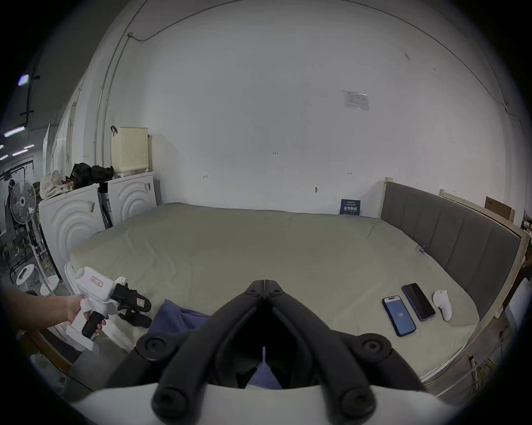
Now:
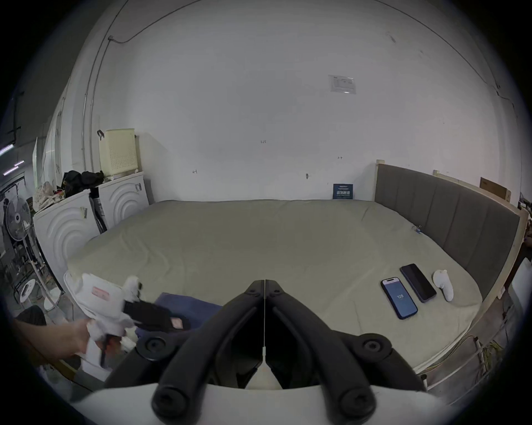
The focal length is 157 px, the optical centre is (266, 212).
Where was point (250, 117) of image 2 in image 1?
[264, 128]
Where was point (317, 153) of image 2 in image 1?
[328, 168]
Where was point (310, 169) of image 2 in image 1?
[319, 184]
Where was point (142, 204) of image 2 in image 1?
[149, 204]
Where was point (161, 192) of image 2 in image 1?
[170, 194]
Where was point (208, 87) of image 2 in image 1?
[224, 94]
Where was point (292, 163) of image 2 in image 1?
[302, 176]
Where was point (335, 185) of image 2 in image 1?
[343, 200]
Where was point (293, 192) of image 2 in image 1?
[301, 205]
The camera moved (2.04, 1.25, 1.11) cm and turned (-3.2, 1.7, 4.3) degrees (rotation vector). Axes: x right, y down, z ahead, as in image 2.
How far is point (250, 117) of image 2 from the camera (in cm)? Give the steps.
In image 1: (264, 128)
Lens distortion: too large to triangulate
Estimated depth ≈ 109.4 cm
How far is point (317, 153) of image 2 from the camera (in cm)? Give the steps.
In image 1: (328, 168)
Lens distortion: small
Without the rotation = (328, 168) rotated by (3.2, -1.7, -4.3) degrees = (320, 155)
Shift in x = 320 - 317 = 3 px, too small to triangulate
Estimated depth ≈ 113.9 cm
